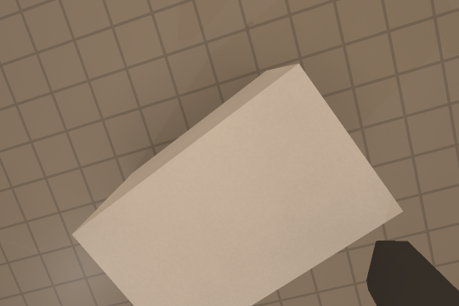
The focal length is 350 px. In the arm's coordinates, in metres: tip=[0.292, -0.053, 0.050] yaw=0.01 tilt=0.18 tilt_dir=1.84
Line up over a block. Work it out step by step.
Block: at (239, 201)
Spot straight below the gripper: (185, 236)
Offset right in the image ≈ 0.014 m
Offset up in the image ≈ 0.011 m
Image right, in the arm's axes = (cos(yaw), sin(yaw)) = (cos(0.01), sin(0.01)) = (1.000, 0.010)
Image up, in the arm's axes = (-sin(yaw), cos(yaw)) = (-0.010, 1.000)
Move = offset right × image right + offset up × image up = 0.014 × (1.000, 0.010) + 0.011 × (-0.010, 1.000) = (0.014, 0.011) m
New position = tip + move = (0.292, -0.053) + (0.014, 0.011) = (0.306, -0.042) m
Length of the move = √(0.014² + 0.011²) = 0.018 m
Lined up already (within 0.02 m)? 0.018 < 0.02, so yes
